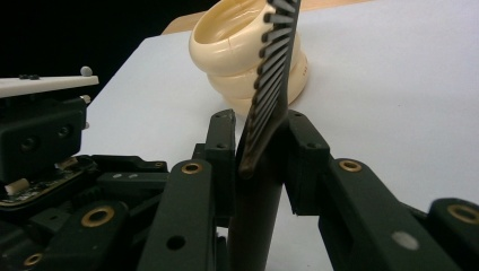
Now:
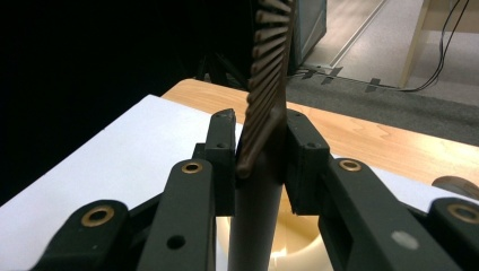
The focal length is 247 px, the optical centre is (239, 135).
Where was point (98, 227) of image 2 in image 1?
on the gripper
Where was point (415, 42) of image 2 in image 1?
out of view
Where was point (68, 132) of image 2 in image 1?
hidden
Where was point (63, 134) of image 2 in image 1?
hidden
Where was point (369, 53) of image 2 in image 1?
out of view
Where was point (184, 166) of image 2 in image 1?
on the gripper
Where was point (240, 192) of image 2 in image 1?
on the gripper
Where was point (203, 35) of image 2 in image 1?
out of view
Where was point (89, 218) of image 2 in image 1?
on the gripper
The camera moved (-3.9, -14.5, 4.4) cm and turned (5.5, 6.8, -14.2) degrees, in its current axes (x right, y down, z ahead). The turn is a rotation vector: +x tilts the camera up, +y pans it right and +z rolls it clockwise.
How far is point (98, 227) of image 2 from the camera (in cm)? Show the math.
Match in image 1: it moves with the camera, so can't triangulate
Depth by eye ≈ 5.6 cm
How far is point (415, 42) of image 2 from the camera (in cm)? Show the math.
Match in image 1: out of view, so can't triangulate
Depth by eye ≈ 117.6 cm
